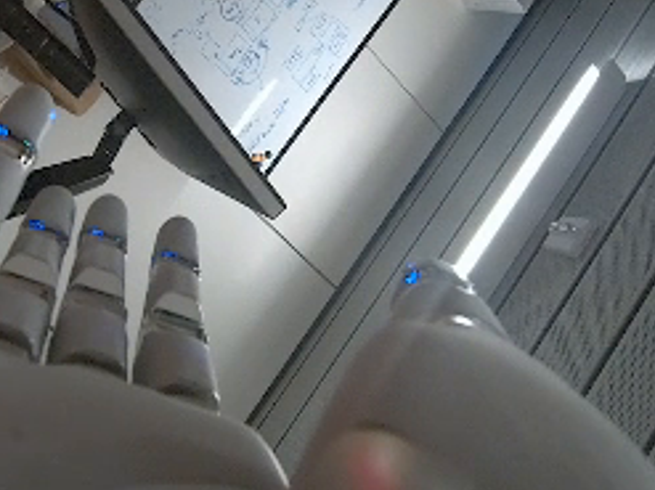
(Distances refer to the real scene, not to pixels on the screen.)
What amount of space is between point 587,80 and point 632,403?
111.0 centimetres

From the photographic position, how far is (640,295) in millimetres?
1785

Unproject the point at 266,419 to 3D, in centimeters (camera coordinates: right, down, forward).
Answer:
(-27.6, 67.7, 248.2)

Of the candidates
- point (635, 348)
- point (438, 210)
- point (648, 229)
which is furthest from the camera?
point (438, 210)

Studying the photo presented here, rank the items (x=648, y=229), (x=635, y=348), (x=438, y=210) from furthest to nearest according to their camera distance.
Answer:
(x=438, y=210)
(x=648, y=229)
(x=635, y=348)

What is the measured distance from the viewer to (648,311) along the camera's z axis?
1.742 m

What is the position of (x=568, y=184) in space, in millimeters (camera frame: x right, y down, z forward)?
(785, -197, 2206)

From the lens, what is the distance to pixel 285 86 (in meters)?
2.254

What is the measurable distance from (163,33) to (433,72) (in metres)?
1.334

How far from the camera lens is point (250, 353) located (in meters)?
2.591

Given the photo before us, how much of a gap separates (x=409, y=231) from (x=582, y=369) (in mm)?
1018

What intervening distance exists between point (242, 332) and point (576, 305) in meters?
1.282

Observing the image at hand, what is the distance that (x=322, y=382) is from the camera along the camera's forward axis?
2405 millimetres

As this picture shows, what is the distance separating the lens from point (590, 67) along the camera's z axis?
7.522 ft

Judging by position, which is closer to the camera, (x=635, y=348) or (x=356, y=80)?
(x=635, y=348)

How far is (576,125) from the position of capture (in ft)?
7.308

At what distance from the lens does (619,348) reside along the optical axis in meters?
1.723

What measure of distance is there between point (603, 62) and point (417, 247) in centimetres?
88.8

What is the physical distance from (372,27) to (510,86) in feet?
2.479

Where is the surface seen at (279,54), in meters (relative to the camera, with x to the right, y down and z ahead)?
(-0.196, -0.673, 2.219)

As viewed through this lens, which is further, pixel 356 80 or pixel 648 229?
pixel 356 80

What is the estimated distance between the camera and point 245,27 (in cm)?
213.2
